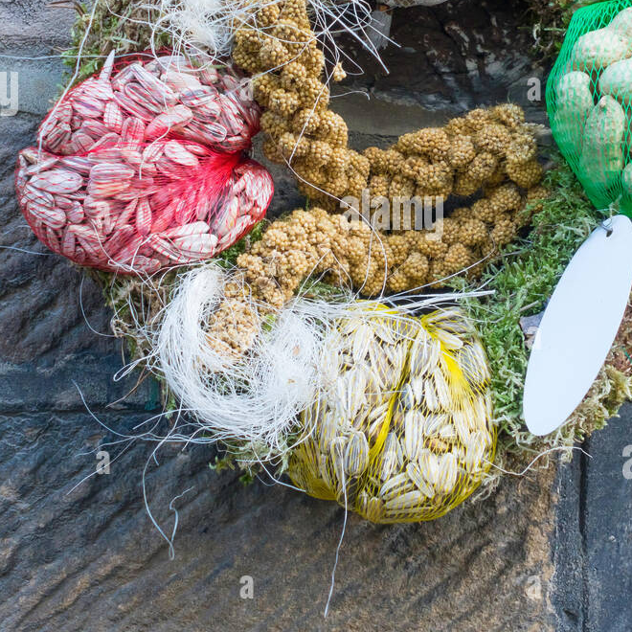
<question>In this picture, how far from the camera is the hanging label tag at <578, 326>?</question>
<answer>0.526 metres</answer>
<question>Compute the depth of the red mesh bag at <146, 167> in camera coordinates.</question>
<answer>0.495 metres</answer>
<question>Find the distance between the red mesh bag at <146, 167> and the hanging label tag at <578, 326>.</question>
<answer>0.174 metres</answer>
<question>What depth does the camera see point <405, 425> at?</question>
<answer>0.516 metres</answer>
<question>Depth reading at point <516, 553>?</question>
<answer>0.601 metres</answer>
<question>Quick one: depth of point <173, 496>?</question>
<answer>0.581 metres</answer>
<question>For this image, determine the depth of point <220, 62>.</question>
<answer>0.523 metres</answer>
